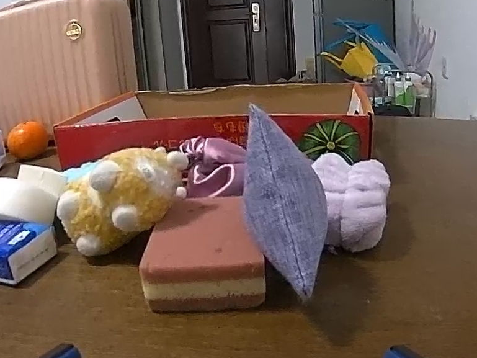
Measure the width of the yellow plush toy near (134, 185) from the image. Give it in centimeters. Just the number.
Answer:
5.4
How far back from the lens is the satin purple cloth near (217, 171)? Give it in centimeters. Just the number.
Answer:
35.0
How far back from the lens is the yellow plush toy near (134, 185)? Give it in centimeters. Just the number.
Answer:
28.3
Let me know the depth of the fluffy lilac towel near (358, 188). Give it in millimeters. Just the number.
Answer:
307
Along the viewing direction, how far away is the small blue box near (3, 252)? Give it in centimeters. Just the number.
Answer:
29.7
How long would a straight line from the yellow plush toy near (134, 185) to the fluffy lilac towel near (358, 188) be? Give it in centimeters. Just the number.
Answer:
14.9
